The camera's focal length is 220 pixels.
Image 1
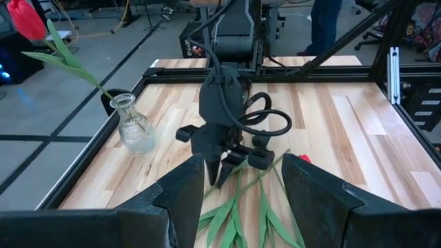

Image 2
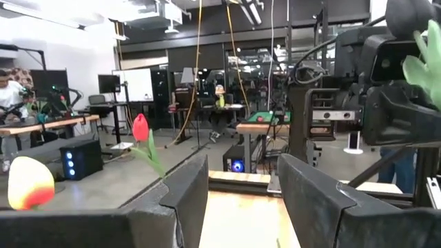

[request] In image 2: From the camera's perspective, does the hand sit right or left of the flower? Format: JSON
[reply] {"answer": "right"}
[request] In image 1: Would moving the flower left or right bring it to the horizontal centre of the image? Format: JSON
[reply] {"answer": "right"}
